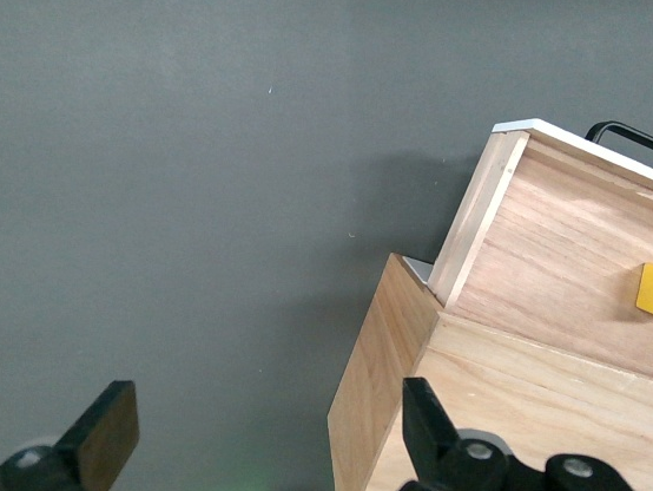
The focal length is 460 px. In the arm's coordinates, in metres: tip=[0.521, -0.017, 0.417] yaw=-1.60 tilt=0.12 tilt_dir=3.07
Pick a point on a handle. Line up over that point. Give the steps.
Handle: at (618, 128)
Spot straight below the gripper: (293, 216)
Error right in the picture ≈ 0.309 m
Error up in the picture ≈ 0.101 m
Picture right, in the arm's axes = (cos(yaw), sin(yaw)) = (cos(-1.60), sin(-1.60)) = (-0.029, -1.000)
Picture up, in the arm's axes = (-sin(yaw), cos(yaw)) = (1.000, -0.029)
Move = error right × picture right + error up × picture up = 0.309 × (-0.029, -1.000) + 0.101 × (1.000, -0.029) = (0.092, -0.312) m
Target = tip + move = (0.521, -0.017) + (0.092, -0.312) = (0.613, -0.329) m
Distance to move = √(0.092² + (-0.312)²) = 0.325 m
Lined up to begin with (within 0.02 m)? 0.325 ≥ 0.02, so no
